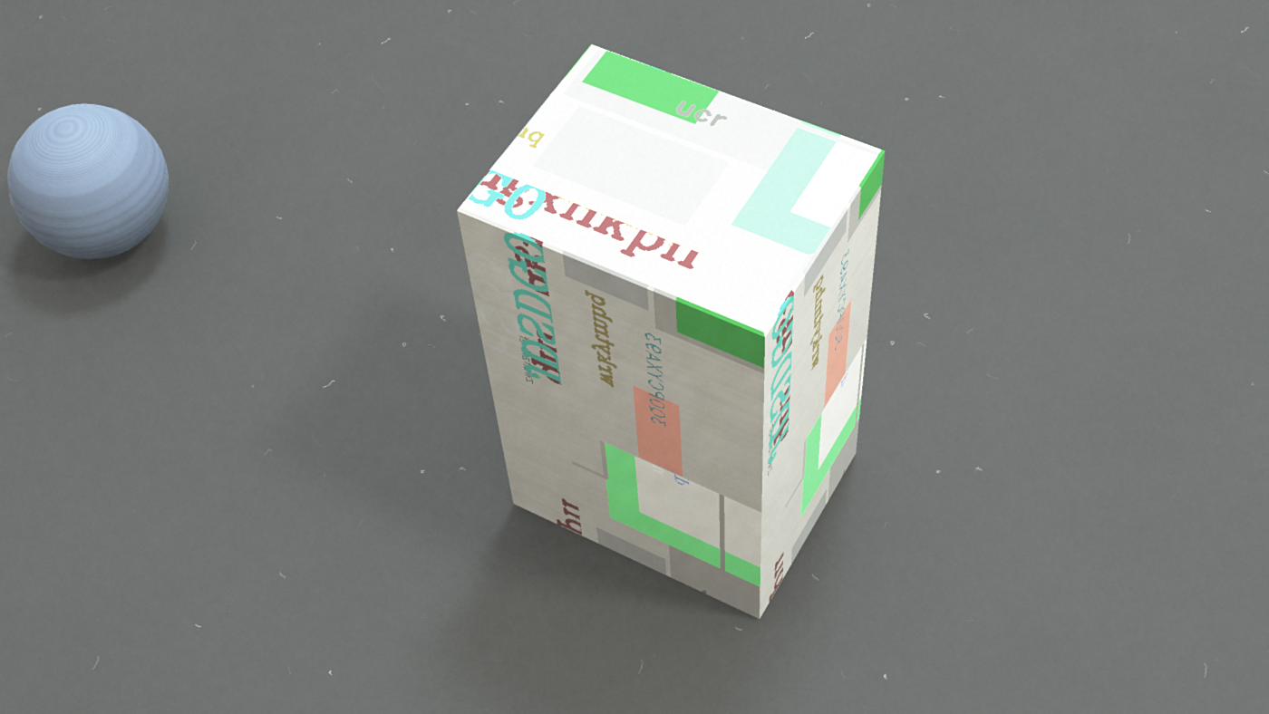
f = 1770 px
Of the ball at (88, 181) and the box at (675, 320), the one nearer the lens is the box.
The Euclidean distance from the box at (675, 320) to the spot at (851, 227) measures 5.8 centimeters.
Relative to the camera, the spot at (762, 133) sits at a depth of 48.4 centimeters.
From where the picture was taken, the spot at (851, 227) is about 47.8 centimeters away.
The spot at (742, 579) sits 54.8 centimeters from the camera.
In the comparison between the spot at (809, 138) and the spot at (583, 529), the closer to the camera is the spot at (809, 138).
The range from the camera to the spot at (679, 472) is 51.8 centimeters.
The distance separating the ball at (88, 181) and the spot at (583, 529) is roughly 21.7 centimeters.
